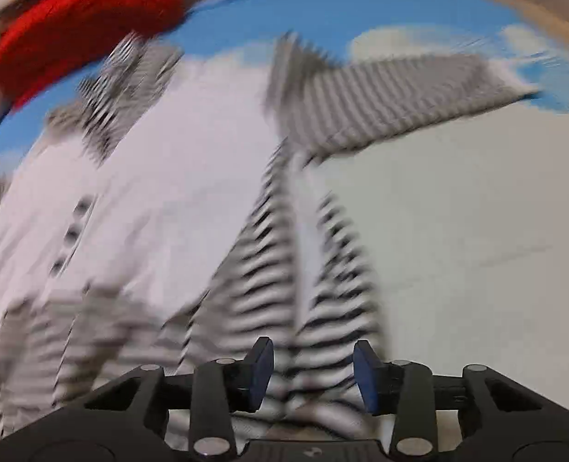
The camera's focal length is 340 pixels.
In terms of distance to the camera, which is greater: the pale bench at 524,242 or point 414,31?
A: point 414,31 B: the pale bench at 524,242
A
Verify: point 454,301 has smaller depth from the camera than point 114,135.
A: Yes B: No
A
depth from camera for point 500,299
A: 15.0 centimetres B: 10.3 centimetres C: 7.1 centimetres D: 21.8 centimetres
D
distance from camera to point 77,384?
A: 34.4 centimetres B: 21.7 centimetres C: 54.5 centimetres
B
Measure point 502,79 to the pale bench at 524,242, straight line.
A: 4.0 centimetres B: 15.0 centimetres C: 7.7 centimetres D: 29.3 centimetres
D
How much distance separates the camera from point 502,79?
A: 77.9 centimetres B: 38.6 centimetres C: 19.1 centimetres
B
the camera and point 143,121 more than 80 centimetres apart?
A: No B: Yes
A
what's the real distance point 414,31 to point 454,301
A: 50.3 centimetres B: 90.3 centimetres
A
